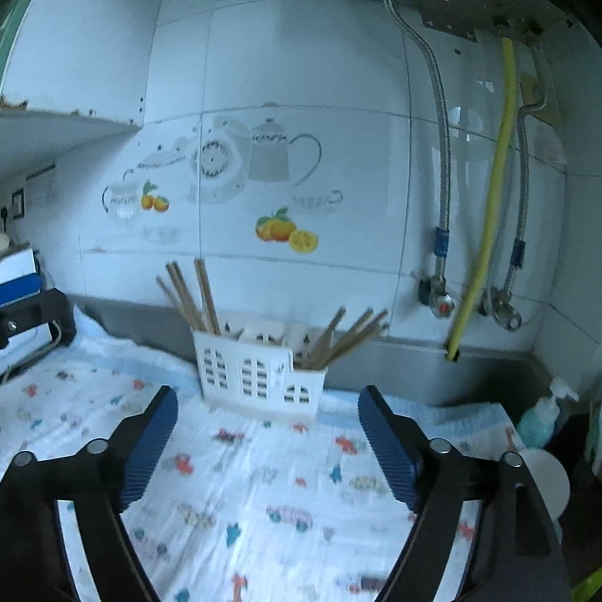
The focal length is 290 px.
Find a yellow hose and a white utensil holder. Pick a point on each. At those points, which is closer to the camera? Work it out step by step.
Yellow hose: at (497, 201), depth ≈ 26.7 cm
White utensil holder: at (249, 375), depth ≈ 39.3 cm
Compare the depths: 26.7 < 39.3
Answer: yellow hose
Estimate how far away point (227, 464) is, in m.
0.34
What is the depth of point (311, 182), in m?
0.39
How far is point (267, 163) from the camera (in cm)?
39.1
